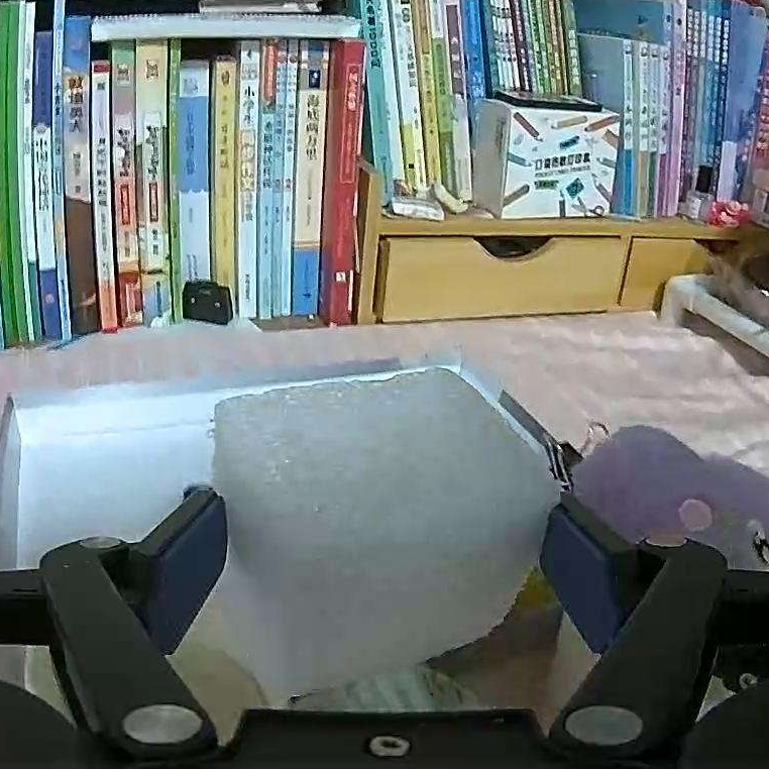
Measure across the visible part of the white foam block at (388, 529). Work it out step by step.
Real span ≈ 6.1 cm
Edges: (367, 381), (408, 666)
Span in the image = sqrt((408 - 367)^2 + (666 - 381)^2) = 288 px
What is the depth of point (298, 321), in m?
0.63
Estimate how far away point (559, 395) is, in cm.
53.4
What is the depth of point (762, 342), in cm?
57.5
